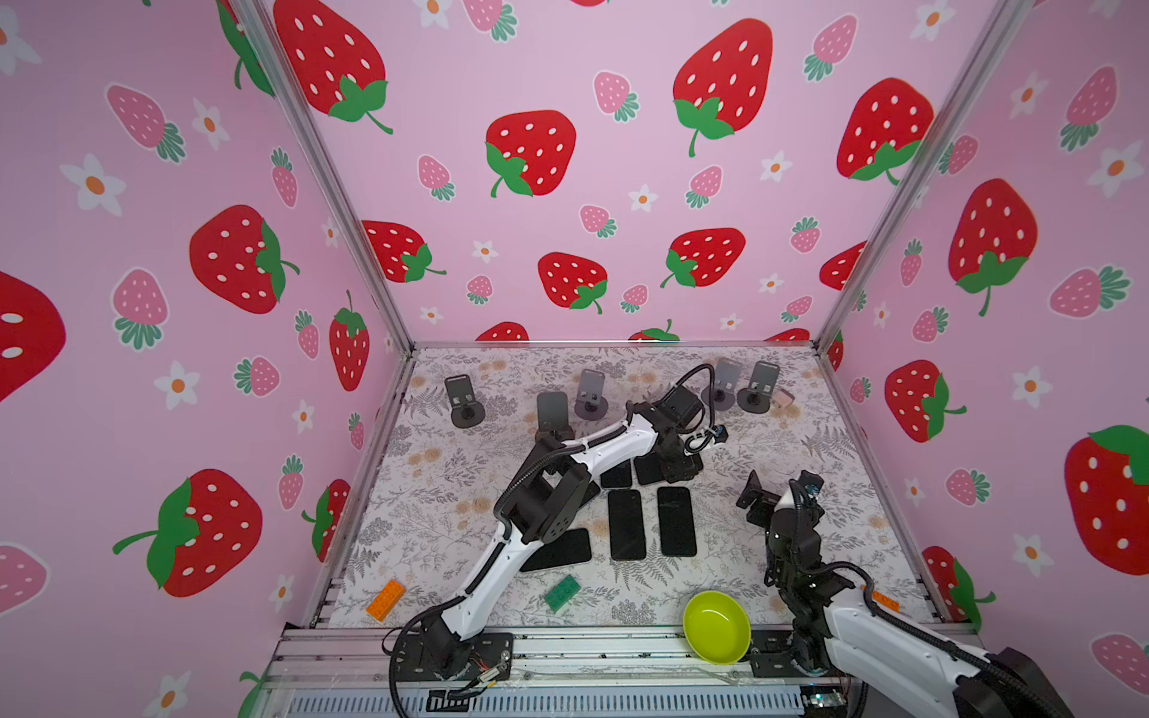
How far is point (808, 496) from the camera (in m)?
0.705
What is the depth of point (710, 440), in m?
0.860
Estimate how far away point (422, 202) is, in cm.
94.6
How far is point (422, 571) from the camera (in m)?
0.849
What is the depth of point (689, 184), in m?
0.930
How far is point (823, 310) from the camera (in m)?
1.184
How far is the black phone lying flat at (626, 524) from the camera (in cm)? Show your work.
Opposite edges: (623, 489), (628, 560)
Physical size ~ 14.4 cm
Size in the image = sqrt((628 - 623)**2 + (560 - 489)**2) = 71 px
Focal length ~ 440 px
Depth = focal length * physical size / size in the image = 440 * 14.4 / 71 = 89.2 cm
